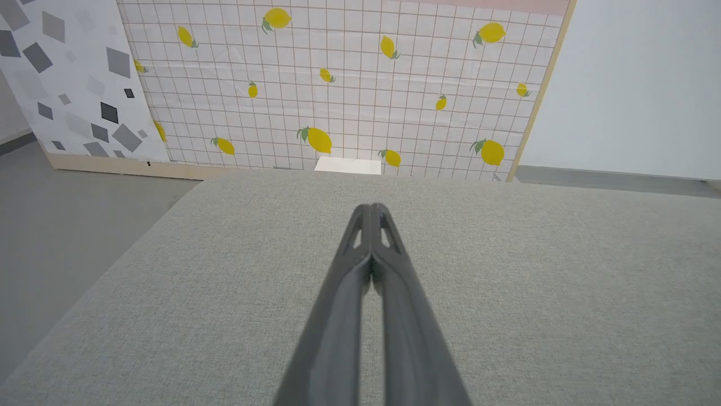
Measured point to point, the surface at x=243, y=163 and the surface at x=649, y=178 are 1667 millimeters apart.
Measured point to point, the surface at x=168, y=260 and the surface at x=590, y=375 are 394 millimeters apart.
Measured point to point, the surface at x=430, y=175 and the surface at x=62, y=301 are 1089 millimeters apart.
The depth offset of the surface at x=319, y=91 relative to the surface at x=168, y=260 is 553 millimeters.
The distance from the camera to the surface at x=649, y=178 comes out to 1117 millimeters.
The range from the camera to the surface at x=430, y=175 is 963 millimeters.
Given the surface at x=590, y=375 and the surface at x=243, y=163, the farther one from the lens is the surface at x=243, y=163.
